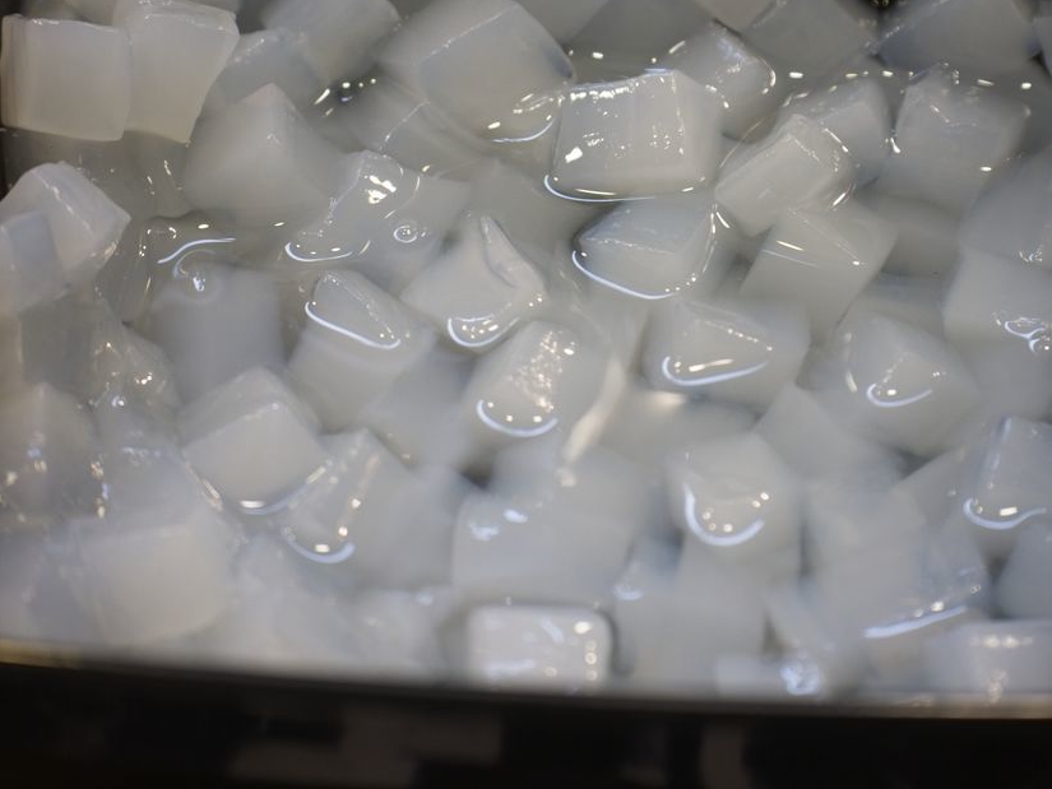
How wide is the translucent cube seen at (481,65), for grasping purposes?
Approx. 2.1 centimeters
